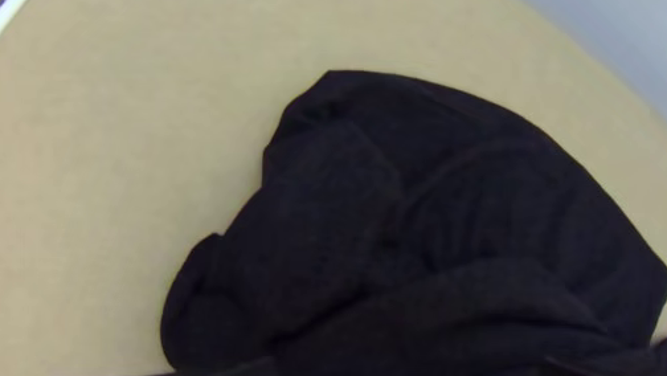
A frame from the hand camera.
distance camera to point (319,170): 22.5 cm.
depth gap point (486,73) vs point (204,109): 9.4 cm.
point (91,107) distance to camera: 23.7 cm.
measured distance point (204,109) to point (336,225): 10.9 cm.
sensor-to-point (20,285) distance: 19.2 cm.
point (336,225) range from camera: 22.0 cm.
